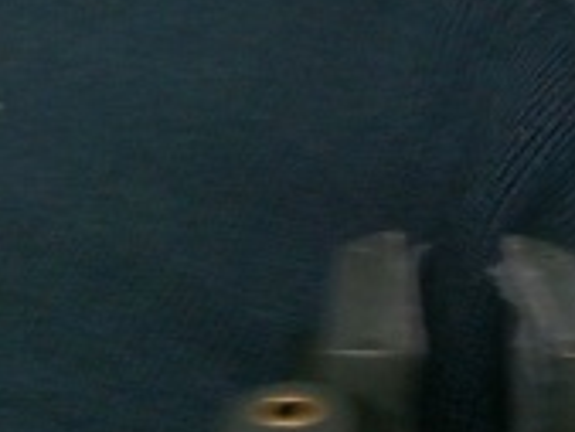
Estimate depth: the spot at column 287, row 233. Give it in cm. about 11.4 centimetres
From the camera, how far is the vest near column 11, row 76, in cm? about 14.3 centimetres
Ranking the spot at column 260, row 198 and the spot at column 280, row 25 by distance from the camera, which comes out farther? the spot at column 280, row 25
Looking at this photo, would you say the spot at column 290, row 134 is nearer to the camera than the spot at column 32, row 348? nope
Are the camera and the spot at column 83, row 86 separated by more than 30 centimetres? nope
At what distance from the camera does the spot at column 175, row 181 appear, in cm? about 12.3 centimetres
